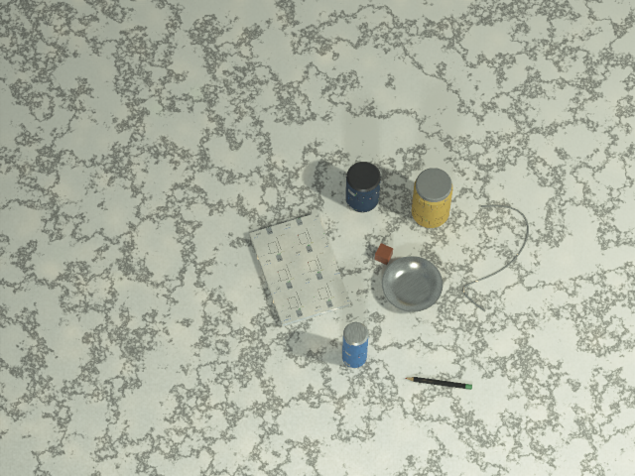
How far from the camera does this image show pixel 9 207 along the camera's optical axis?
4.781 metres

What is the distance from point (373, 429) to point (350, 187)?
1.739 ft

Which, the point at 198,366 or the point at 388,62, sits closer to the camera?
the point at 198,366

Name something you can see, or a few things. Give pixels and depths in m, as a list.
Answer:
- block [383, 254]: 4.708 m
- can [362, 186]: 4.688 m

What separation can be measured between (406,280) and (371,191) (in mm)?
206

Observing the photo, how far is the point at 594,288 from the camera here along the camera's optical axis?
15.456 ft

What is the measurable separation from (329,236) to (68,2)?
0.844 metres

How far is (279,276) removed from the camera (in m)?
4.699

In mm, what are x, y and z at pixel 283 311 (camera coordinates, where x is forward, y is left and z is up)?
(4664, 73, -159)

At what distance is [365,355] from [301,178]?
0.465m

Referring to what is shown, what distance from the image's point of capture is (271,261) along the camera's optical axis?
4.714 meters

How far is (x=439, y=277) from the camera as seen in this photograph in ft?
15.393

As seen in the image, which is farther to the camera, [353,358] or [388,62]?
[388,62]

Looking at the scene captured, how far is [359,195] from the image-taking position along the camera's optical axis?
470.6 centimetres

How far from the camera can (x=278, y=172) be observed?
4.825m

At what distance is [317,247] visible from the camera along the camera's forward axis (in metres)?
4.729

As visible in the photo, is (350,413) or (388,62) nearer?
(350,413)

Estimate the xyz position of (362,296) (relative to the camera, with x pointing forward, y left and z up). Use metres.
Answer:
(4.698, -0.098, -0.125)
